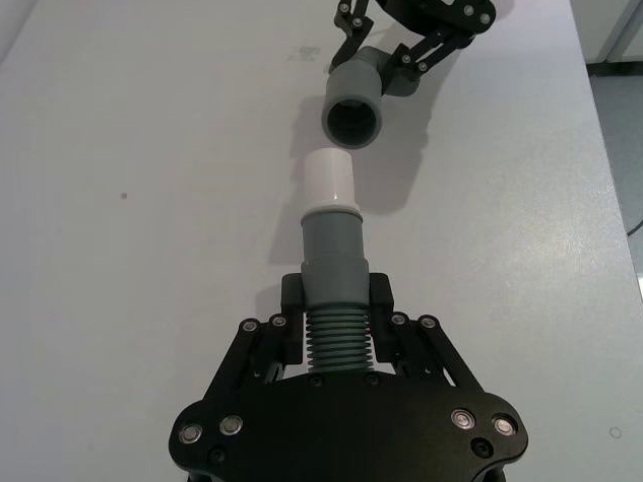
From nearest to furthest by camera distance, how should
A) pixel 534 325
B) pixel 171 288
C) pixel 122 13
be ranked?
pixel 534 325, pixel 171 288, pixel 122 13

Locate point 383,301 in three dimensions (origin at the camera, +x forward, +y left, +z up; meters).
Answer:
(0.153, -0.024, -0.023)

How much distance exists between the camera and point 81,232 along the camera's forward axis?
289 mm

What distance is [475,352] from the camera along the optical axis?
0.213 m

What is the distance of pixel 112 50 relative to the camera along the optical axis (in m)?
0.374

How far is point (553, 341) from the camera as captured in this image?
0.687ft

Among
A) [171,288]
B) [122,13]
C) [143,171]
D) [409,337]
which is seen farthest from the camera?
[122,13]

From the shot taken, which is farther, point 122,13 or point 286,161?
point 122,13

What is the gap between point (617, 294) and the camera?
0.215 meters

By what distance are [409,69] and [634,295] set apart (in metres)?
0.172

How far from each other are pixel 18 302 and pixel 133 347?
0.320ft

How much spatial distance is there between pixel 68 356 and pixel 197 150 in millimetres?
166

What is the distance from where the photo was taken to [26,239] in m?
0.293

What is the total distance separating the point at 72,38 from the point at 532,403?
491 millimetres

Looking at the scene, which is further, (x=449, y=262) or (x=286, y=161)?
(x=286, y=161)

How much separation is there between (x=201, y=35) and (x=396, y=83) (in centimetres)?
22.9

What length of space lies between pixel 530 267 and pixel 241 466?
0.654 ft

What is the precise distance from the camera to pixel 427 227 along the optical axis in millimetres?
249

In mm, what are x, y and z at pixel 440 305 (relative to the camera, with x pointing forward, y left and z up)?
(227, -68, -37)

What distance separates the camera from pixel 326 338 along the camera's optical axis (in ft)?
0.487

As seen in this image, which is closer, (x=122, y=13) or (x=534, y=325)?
(x=534, y=325)

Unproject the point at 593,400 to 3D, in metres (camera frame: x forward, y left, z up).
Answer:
(0.195, -0.134, -0.079)

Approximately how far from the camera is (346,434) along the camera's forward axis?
95 millimetres
